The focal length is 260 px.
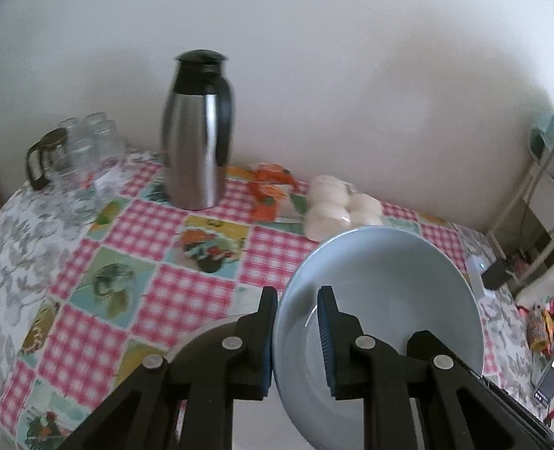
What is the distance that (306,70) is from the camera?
0.453 metres

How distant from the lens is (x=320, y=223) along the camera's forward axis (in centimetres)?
42.1

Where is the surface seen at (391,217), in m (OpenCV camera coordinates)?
(0.262, -0.017, 0.552)

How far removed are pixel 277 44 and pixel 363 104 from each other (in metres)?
0.219

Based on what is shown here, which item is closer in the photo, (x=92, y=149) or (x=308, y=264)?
(x=308, y=264)

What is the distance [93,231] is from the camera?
37.8cm

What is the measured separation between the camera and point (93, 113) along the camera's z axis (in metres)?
0.531

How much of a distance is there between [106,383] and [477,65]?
0.857 metres

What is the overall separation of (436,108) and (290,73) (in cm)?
33.1

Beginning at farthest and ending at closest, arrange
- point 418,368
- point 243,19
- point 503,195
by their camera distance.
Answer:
point 503,195 → point 243,19 → point 418,368

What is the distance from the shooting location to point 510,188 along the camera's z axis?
0.524 meters

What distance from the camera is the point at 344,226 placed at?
421 mm

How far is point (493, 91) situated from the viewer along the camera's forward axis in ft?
1.245

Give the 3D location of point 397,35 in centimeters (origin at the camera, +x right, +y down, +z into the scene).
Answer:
(23.0, -38.0, 37.0)

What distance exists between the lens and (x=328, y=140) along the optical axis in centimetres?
54.5

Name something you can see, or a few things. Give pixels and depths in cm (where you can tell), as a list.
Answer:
- orange packet (268, 187): 47.5 cm
- metal pan (207, 338)
- steel thermos jug (197, 132): 37.7 cm

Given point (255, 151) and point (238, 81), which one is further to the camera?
point (255, 151)

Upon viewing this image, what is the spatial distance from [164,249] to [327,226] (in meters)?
0.270
